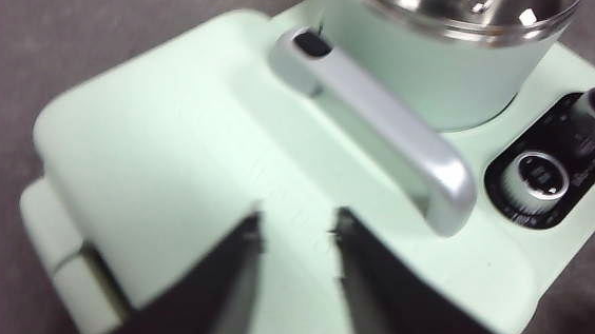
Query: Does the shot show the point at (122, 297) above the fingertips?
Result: no
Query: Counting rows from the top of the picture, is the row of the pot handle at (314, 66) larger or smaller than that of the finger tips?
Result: smaller
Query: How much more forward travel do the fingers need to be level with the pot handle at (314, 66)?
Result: 0.146 m
